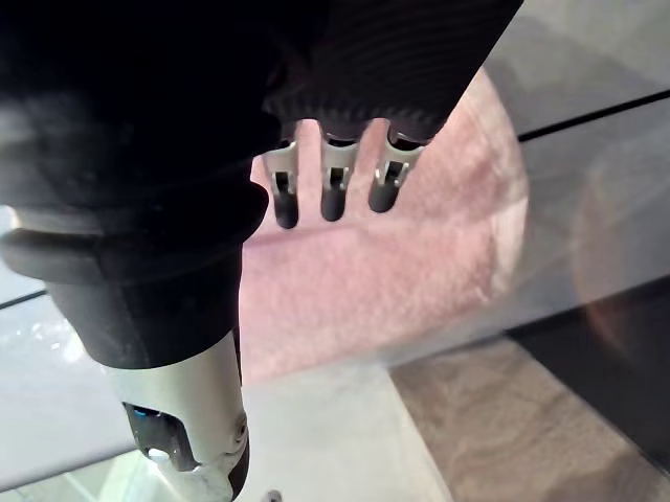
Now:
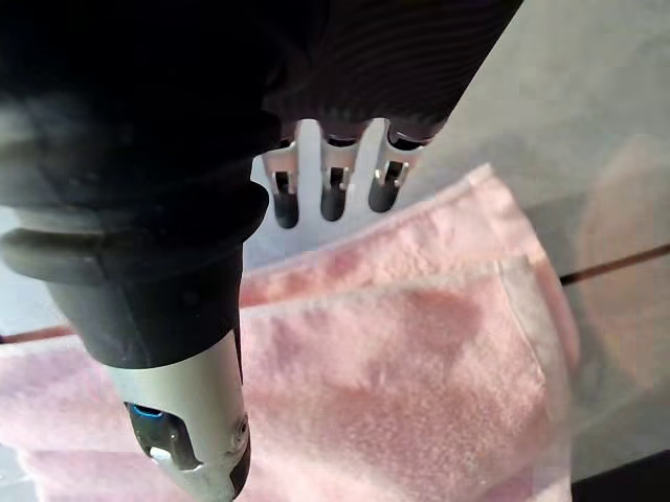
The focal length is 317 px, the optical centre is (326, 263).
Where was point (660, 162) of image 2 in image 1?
[609, 48]
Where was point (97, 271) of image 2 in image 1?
on the gripper
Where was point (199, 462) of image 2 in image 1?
on the gripper
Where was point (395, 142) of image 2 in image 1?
on the gripper
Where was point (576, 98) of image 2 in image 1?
out of view
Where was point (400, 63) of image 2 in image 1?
on the gripper
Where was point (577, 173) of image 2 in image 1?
[537, 56]
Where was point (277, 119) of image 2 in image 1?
on the gripper
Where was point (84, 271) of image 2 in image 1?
on the gripper
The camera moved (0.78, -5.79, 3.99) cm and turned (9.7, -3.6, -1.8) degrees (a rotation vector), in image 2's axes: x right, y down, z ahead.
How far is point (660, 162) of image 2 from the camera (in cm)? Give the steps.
Same point in image 1: (609, 48)
Lens distortion: too large to triangulate
Depth ≈ 26.3 cm
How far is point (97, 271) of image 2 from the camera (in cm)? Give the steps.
Same point in image 1: it moves with the camera, so can't triangulate
Depth ≈ 4.9 cm
